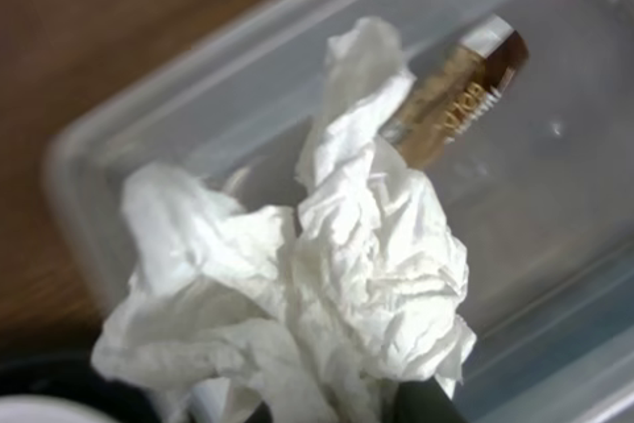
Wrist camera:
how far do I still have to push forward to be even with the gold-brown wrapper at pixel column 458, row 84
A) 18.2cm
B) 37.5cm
A)
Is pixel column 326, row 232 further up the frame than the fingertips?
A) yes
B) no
A)
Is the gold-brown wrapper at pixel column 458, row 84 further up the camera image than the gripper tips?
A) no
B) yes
B)
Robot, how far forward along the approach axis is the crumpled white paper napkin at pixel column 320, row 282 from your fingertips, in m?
0.006m
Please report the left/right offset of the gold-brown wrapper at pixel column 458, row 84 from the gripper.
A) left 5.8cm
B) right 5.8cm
B)
